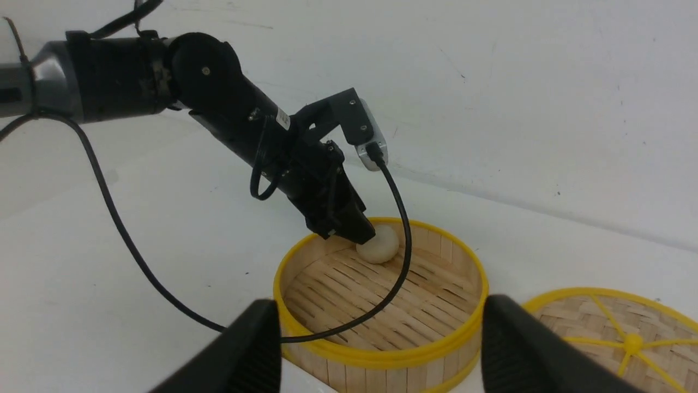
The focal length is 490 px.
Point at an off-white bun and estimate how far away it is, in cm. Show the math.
Position in the image: (377, 251)
Edges: (365, 260), (395, 231)
Size in pixels = √((395 - 365)² + (260 - 231)²) = 42 px
Real size ≈ 5.1 cm
Distance from the camera = focal length × real size / size in pixels = 490 × 5.1 / 42 = 59.5 cm
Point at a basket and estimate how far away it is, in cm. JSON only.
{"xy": [413, 348], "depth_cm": 44.3}
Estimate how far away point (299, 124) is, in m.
0.438
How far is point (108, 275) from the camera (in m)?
0.652
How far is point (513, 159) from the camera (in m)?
0.752
